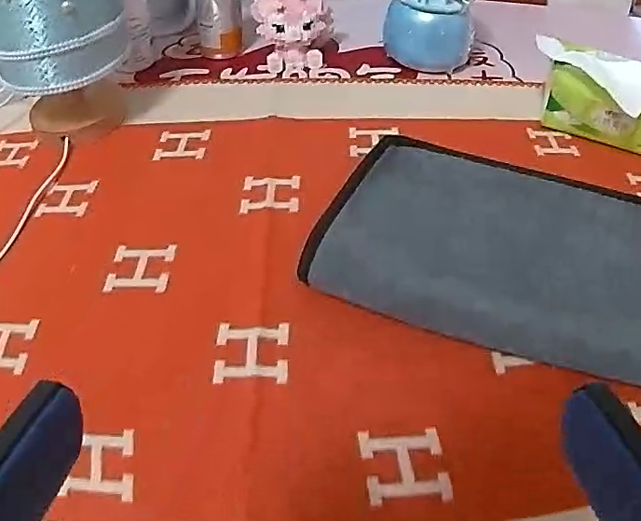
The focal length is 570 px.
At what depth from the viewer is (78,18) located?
407 millimetres

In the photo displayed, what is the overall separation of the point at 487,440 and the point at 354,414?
0.079 metres

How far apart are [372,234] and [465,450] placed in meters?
0.161

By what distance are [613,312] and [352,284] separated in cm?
17.9

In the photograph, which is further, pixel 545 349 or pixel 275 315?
pixel 275 315

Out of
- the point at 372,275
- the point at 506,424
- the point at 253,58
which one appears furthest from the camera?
the point at 253,58

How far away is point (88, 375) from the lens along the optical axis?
0.334 metres

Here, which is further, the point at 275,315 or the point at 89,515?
the point at 275,315

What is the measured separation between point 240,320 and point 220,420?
7.3cm

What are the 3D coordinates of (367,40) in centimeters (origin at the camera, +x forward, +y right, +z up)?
(64.6, 5.7, 26.1)

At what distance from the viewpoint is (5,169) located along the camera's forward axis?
18.64 inches

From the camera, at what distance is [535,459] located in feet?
0.981

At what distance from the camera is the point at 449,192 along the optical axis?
1.431 ft

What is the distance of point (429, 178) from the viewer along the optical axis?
0.448 metres

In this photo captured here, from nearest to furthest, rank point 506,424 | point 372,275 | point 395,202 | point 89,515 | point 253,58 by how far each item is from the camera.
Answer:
point 89,515 < point 506,424 < point 372,275 < point 395,202 < point 253,58

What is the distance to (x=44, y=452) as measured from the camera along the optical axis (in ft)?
0.309

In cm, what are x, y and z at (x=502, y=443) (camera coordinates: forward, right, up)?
(30.7, 10.4, -10.6)

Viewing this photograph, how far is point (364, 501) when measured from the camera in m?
0.286

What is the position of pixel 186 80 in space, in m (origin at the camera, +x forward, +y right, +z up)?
(0.577, -0.142, 0.190)

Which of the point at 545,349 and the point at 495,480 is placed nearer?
the point at 495,480

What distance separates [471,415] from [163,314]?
20.5 cm

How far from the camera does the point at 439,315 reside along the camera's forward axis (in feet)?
1.150

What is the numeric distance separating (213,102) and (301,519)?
0.406m
